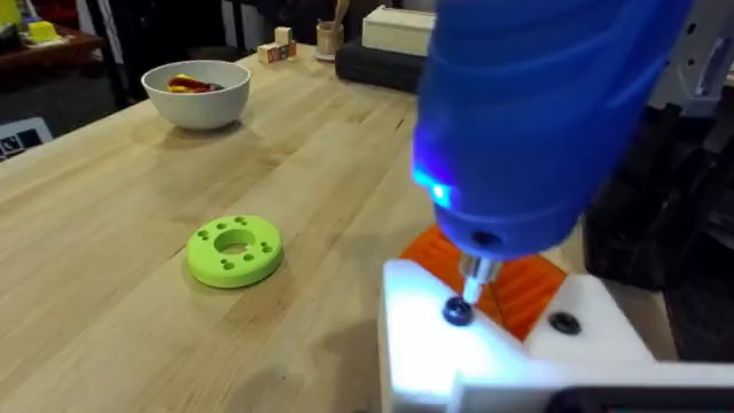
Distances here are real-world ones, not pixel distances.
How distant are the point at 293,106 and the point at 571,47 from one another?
0.699 m

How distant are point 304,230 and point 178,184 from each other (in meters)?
0.182

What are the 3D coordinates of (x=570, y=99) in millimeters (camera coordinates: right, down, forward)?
(34, -19, 69)

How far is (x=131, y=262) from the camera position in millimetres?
399

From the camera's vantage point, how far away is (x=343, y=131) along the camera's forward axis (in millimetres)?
657

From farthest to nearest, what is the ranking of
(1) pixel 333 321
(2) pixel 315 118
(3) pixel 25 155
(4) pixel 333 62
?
(4) pixel 333 62 → (2) pixel 315 118 → (3) pixel 25 155 → (1) pixel 333 321

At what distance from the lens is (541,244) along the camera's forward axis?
3.67 inches

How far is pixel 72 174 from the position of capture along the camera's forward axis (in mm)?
517

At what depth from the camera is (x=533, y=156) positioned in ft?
0.248

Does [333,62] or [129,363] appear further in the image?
[333,62]

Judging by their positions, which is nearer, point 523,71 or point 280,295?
point 523,71

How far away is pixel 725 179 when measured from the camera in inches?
13.82

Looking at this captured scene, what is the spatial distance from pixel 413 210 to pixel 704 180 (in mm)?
271

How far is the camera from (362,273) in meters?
0.403

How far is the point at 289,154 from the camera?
586 mm

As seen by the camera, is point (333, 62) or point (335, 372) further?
point (333, 62)

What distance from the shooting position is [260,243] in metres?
0.400

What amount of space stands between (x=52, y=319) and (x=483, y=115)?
0.398 meters

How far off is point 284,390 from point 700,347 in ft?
4.925

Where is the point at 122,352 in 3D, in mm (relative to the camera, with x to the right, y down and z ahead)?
(-185, 109, 320)

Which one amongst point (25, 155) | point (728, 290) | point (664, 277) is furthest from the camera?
point (728, 290)

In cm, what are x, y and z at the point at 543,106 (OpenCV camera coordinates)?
(3.0, -1.8, 7.1)

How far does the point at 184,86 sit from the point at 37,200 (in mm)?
242
